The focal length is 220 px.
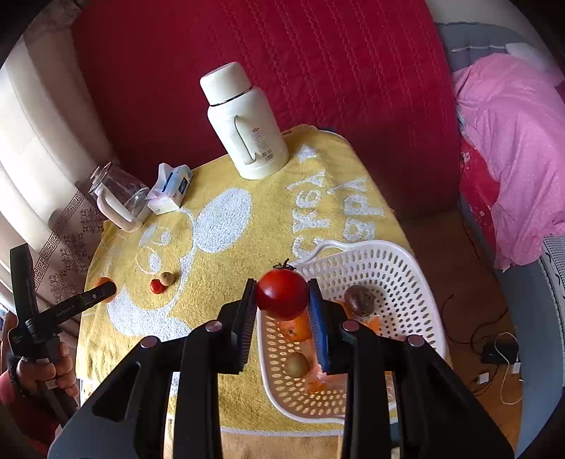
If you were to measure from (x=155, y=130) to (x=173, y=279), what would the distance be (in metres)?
0.877

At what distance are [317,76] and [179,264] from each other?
0.837 meters

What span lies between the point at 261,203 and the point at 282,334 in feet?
0.838

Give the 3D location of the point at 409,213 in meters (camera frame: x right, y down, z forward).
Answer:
(0.700, -0.100, 1.025)

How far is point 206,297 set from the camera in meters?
0.325

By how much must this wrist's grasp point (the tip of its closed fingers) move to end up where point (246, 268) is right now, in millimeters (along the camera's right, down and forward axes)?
(-53, 20, 206)

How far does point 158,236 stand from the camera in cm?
45.9

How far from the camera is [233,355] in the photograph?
0.069m

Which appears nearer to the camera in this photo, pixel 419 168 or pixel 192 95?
pixel 192 95

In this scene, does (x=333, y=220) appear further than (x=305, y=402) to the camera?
Yes

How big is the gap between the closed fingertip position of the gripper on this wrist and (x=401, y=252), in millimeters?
138

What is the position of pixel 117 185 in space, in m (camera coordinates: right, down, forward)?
(-0.446, -0.128, 0.461)

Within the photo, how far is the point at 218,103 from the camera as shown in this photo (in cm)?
34.4

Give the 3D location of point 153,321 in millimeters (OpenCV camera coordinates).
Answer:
(-236, 167, 329)

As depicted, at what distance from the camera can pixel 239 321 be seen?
0.271 ft

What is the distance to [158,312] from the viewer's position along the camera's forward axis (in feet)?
1.108

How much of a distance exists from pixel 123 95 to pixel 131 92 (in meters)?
0.054

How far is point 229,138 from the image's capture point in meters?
0.384

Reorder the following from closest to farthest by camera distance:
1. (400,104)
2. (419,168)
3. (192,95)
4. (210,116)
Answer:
(210,116)
(400,104)
(192,95)
(419,168)

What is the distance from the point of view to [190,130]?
2.856 ft

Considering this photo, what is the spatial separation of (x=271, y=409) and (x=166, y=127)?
1.110m

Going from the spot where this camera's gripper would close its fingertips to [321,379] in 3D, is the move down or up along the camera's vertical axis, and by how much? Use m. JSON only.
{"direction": "down", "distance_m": 0.105}

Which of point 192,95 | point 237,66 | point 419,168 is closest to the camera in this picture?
point 237,66

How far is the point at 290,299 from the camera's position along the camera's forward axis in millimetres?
107

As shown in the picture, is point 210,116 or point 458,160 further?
point 458,160

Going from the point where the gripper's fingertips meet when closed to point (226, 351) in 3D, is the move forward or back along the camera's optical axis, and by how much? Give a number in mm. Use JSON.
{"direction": "back", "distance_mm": 58}

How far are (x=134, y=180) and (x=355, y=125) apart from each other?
2.788 ft
